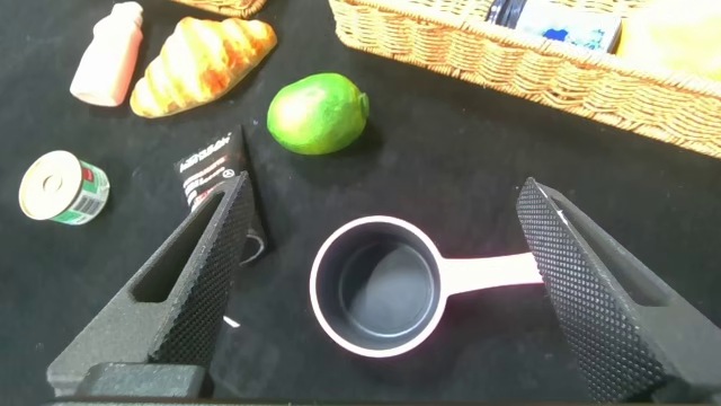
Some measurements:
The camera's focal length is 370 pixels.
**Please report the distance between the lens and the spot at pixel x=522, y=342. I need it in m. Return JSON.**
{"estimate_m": 0.25}

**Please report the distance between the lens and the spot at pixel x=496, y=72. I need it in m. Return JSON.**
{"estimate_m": 0.28}

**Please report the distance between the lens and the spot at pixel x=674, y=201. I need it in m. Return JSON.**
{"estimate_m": 0.26}

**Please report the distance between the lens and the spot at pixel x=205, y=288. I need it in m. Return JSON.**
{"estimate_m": 0.09}

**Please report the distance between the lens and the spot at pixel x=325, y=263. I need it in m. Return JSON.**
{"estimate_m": 0.25}

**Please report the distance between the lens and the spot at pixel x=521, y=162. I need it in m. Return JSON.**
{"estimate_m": 0.29}

